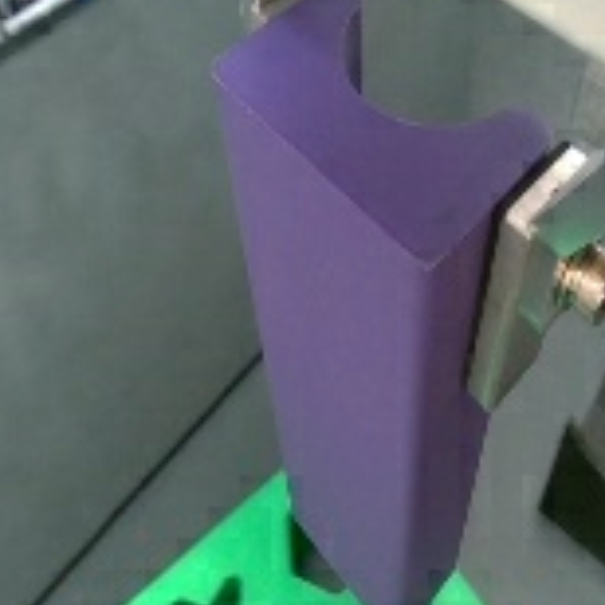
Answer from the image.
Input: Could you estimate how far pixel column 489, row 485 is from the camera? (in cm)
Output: about 39.6 cm
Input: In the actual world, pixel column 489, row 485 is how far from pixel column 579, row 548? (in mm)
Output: about 64 mm
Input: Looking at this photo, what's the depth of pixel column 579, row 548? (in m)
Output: about 0.366 m
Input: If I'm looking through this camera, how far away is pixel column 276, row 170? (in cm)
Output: about 12.9 cm
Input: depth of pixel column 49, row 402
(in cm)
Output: about 39.1 cm
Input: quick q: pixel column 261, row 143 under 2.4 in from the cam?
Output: no
